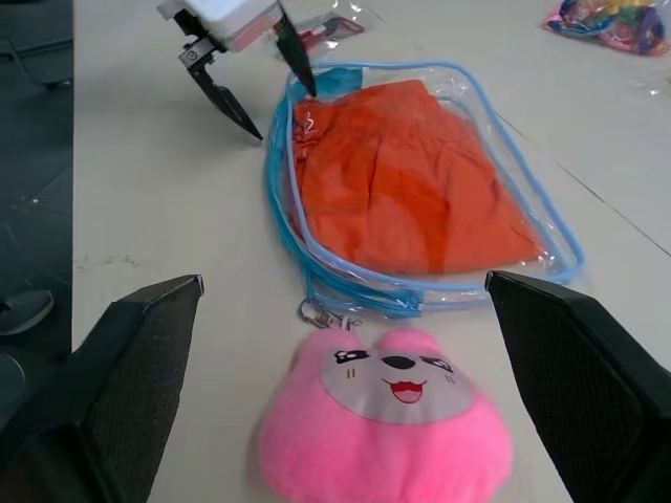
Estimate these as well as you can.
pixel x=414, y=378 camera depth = 16.7 centimetres.
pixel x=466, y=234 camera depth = 27.2 centimetres.
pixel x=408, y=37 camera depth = 53.7 centimetres.
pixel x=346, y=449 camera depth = 15.2 centimetres.
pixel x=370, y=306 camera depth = 24.9 centimetres.
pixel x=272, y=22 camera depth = 27.4 centimetres.
